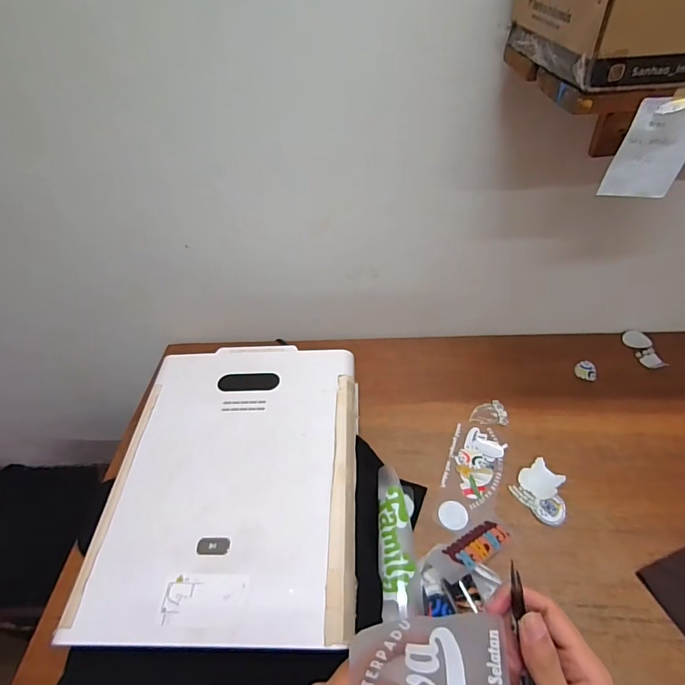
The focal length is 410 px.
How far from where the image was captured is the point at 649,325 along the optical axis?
1.032m

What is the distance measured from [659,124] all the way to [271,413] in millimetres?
674

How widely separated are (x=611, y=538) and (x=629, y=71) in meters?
0.729

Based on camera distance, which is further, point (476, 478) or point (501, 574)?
point (476, 478)

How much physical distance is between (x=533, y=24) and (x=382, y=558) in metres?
0.813

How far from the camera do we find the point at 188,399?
2.611 feet

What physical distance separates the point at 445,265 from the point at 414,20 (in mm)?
487

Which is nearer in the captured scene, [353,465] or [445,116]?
[353,465]

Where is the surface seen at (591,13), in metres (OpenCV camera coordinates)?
(0.237, -0.313, 0.392)

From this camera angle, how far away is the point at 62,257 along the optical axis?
1.462 m

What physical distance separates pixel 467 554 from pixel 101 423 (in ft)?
5.098

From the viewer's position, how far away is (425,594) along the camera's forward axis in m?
0.686

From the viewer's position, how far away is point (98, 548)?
62.4cm

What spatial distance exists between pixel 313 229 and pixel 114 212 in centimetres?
86.9

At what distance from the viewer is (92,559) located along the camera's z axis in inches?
24.25

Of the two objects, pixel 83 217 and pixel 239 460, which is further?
pixel 83 217

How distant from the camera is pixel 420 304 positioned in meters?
1.072

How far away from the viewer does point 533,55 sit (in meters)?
0.527

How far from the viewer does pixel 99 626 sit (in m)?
0.548

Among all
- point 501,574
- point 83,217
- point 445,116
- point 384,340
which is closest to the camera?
point 501,574

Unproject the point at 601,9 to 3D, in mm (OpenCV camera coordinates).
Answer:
(237, -306, 378)

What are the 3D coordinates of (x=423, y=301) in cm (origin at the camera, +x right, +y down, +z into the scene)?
(21.0, -10.6, 106.5)

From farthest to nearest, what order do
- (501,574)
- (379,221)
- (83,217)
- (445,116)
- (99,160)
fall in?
(83,217) → (99,160) → (379,221) → (445,116) → (501,574)
